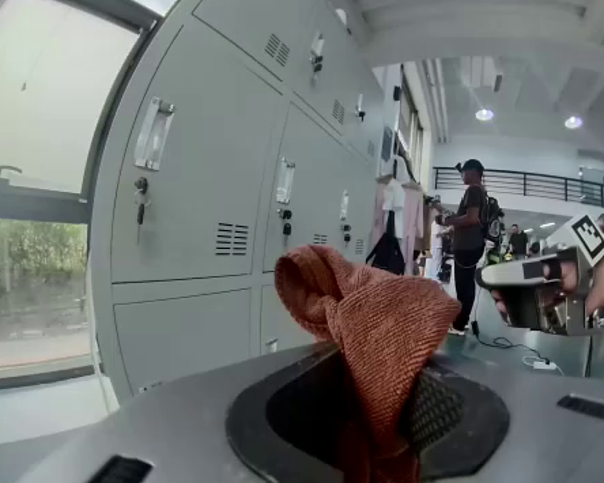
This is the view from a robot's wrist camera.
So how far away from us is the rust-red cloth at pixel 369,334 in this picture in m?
0.08 meters
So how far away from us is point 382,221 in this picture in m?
1.53 meters
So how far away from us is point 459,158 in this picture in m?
4.25 meters
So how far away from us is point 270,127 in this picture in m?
0.43 meters
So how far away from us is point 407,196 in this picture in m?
1.56 meters
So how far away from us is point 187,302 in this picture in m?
0.34 meters
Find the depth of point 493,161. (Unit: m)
3.69 meters
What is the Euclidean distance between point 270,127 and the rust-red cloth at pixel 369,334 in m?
0.46 meters
